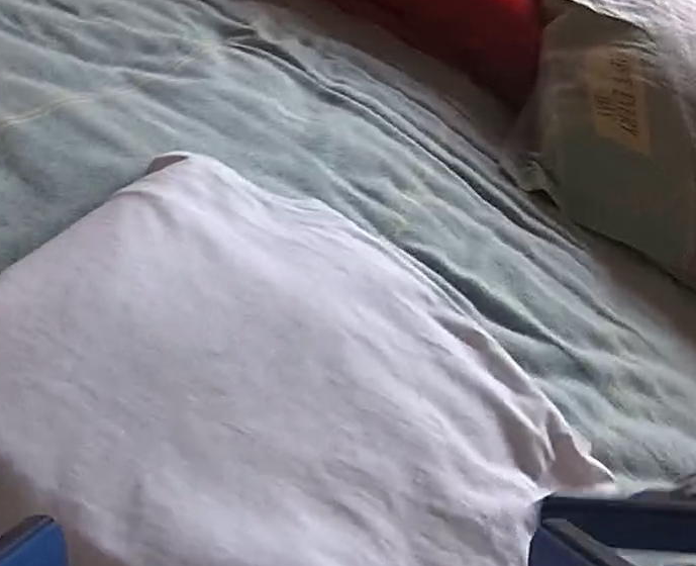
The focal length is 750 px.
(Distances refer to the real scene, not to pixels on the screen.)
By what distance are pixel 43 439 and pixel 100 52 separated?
288 millimetres

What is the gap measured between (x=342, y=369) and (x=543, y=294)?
22.9 cm

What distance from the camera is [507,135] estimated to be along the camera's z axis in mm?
639

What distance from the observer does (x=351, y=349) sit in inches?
10.60

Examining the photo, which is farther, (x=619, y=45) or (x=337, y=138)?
(x=619, y=45)

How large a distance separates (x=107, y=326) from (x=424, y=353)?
0.13 meters

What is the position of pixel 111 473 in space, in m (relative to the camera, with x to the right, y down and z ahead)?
(-0.062, 0.049, 0.185)

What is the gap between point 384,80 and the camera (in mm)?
590

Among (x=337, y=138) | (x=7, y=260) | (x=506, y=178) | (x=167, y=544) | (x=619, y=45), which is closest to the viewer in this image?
(x=167, y=544)

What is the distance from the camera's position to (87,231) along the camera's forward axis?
24.3 centimetres

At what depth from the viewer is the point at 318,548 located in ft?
0.67

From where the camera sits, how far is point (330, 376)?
255 millimetres

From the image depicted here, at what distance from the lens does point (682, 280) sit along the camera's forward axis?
2.013 feet

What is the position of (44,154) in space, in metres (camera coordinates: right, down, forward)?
(-0.129, -0.057, 0.303)

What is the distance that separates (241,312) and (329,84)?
0.31 meters

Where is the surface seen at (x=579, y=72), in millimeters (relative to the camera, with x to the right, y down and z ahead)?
(206, -189, 630)

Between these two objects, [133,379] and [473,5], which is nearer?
[133,379]

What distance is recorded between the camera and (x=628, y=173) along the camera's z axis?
589 millimetres

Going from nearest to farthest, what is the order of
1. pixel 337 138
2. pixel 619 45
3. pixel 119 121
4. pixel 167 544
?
pixel 167 544
pixel 119 121
pixel 337 138
pixel 619 45

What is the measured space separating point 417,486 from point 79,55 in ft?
0.98

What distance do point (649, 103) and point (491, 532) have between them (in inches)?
19.09

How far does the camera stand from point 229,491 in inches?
7.94

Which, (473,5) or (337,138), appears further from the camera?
(473,5)
